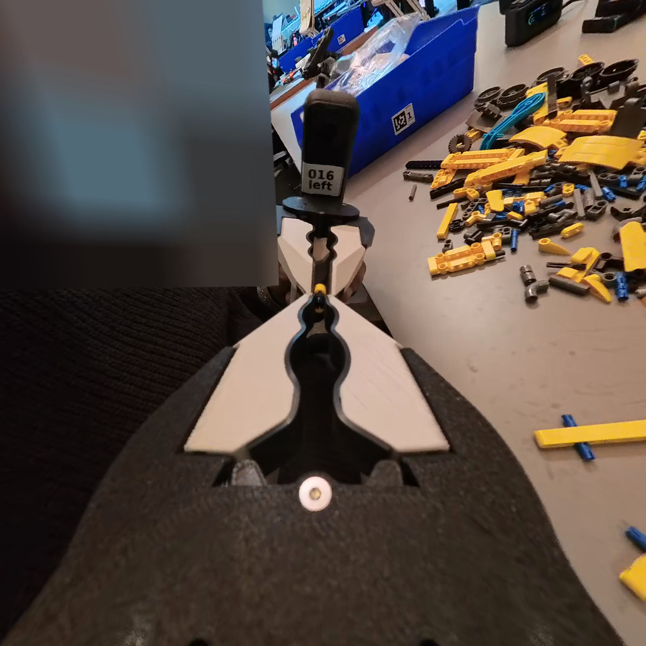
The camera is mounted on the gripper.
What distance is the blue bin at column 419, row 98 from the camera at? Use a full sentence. The camera sees the blue bin at column 419, row 98 at a depth of 0.450 m.
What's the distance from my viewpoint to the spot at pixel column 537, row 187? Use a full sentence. From the lens, the spot at pixel column 537, row 187 is about 0.273 m away.
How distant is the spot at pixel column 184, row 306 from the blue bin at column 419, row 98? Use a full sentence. The real-world distance between the blue bin at column 419, row 98 and the spot at pixel column 184, row 306 is approximately 0.504 m.
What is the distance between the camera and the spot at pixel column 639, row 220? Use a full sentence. The spot at pixel column 639, row 220 appears at a camera distance of 0.202 m.
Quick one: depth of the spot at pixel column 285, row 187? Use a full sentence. The camera depth at the spot at pixel column 285, row 187 is 1.072 m.
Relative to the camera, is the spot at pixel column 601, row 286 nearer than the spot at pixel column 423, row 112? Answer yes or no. Yes.
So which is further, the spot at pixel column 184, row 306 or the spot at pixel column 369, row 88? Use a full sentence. In this photo, of the spot at pixel column 184, row 306 and the spot at pixel column 369, row 88, the more distant one is the spot at pixel column 369, row 88.
